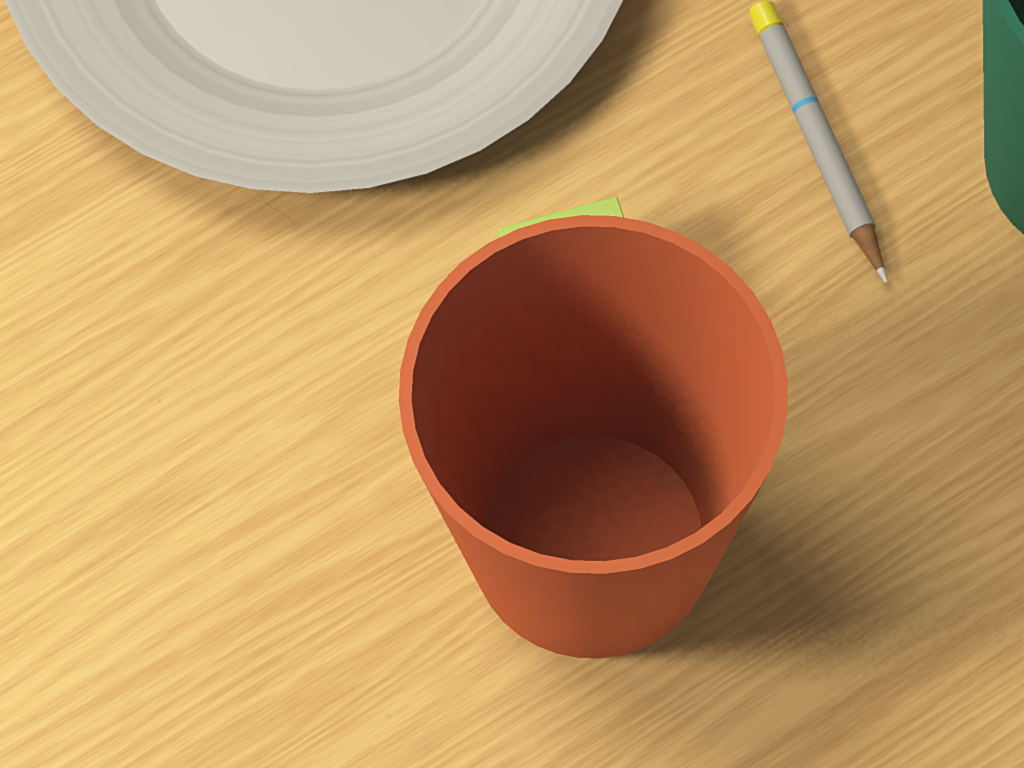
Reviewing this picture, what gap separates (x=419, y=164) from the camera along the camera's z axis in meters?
0.872

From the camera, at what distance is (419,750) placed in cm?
82.8

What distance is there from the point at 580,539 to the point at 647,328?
0.230 ft

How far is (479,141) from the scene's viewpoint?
2.869 ft

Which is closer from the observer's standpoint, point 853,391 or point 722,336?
point 722,336

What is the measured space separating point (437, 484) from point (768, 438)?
7.8cm

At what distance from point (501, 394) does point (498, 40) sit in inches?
4.92

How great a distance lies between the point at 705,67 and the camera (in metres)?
0.904

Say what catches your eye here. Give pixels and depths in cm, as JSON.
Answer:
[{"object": "cup", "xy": [593, 424], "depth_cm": 85.1}]

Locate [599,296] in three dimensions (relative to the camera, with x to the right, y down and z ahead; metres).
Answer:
(0.022, -0.022, 0.797)

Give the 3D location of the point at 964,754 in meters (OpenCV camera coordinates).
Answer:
(0.116, 0.095, 0.824)

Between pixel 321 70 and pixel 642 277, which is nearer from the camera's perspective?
pixel 642 277

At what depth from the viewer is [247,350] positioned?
87.3 cm

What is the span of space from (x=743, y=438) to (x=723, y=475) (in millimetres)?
27

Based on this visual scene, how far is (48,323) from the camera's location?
87.7 centimetres

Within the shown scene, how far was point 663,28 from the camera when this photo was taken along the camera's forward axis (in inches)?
35.78

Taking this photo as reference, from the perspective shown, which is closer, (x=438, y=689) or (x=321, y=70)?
(x=438, y=689)

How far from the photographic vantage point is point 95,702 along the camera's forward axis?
834 mm
